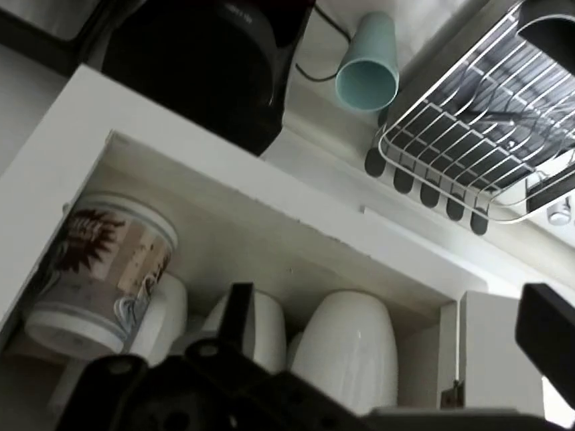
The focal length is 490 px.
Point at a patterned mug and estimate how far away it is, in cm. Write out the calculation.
Pixel: (104, 267)
Edges: (65, 355), (133, 201)
Size in the image = √((133 − 65)² + (355 − 201)²) = 168 px
Actual size ≈ 12.5 cm
Depth = focal length × actual size ÷ size in the image = 490 × 12.5 ÷ 168 = 36.5 cm
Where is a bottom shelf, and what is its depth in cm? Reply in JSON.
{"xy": [244, 228], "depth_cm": 38.3}
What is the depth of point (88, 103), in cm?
33.6
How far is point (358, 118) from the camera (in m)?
0.885
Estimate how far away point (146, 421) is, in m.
0.109
